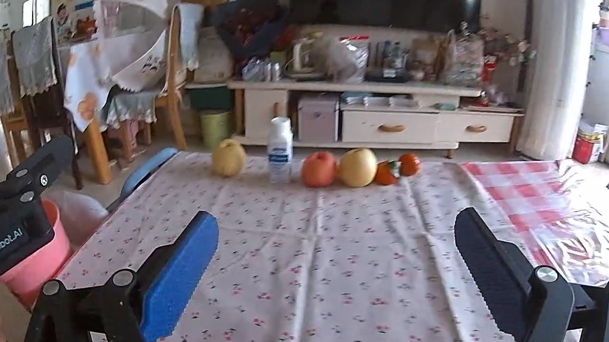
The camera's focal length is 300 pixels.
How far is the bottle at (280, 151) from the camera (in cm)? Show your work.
Real span ≈ 14.2 cm
Opposite edges: (280, 117), (280, 183)
Apparent span = 183 − 117 = 66 px
Distance = focal length × real span ÷ apparent span = 300 × 14.2 ÷ 66 = 64.5 cm
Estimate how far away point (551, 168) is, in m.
0.69
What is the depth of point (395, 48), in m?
1.76
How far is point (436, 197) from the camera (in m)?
0.59
